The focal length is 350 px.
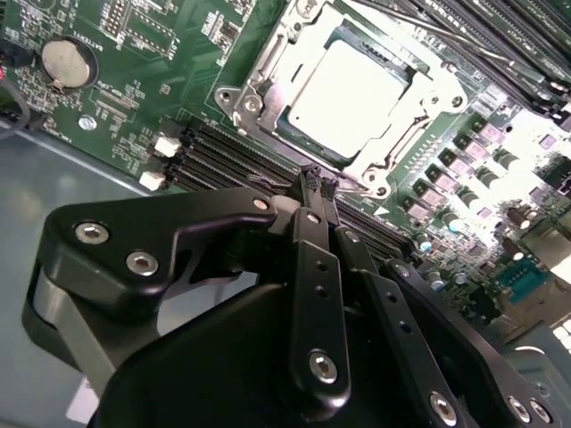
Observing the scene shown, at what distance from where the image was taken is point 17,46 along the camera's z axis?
0.15m

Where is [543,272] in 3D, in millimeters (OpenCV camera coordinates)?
(154, 36, 207)

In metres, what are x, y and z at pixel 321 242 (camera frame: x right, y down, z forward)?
(0.012, 0.010, 0.111)

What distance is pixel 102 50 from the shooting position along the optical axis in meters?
0.16

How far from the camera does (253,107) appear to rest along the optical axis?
0.16 meters

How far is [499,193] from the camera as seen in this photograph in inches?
7.44

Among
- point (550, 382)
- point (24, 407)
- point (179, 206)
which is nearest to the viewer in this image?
point (179, 206)

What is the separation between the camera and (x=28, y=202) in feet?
0.62

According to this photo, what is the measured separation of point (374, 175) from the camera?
0.18 metres

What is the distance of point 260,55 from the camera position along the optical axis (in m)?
0.15

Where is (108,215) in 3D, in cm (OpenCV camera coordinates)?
(-3.9, 0.1, 7.9)

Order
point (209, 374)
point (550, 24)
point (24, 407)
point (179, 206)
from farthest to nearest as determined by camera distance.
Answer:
point (24, 407) > point (550, 24) > point (179, 206) > point (209, 374)

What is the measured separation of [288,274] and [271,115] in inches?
3.65

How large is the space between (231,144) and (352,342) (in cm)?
11.9

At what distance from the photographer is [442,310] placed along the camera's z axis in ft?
0.34

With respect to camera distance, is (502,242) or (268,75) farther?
(502,242)

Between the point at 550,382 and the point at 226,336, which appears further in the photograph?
the point at 550,382

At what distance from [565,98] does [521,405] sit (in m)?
0.14

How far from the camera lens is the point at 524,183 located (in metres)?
0.19

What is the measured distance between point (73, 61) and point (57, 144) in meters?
0.04

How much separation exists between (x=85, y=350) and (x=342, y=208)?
145 mm

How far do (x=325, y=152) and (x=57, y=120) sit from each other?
13.3 cm
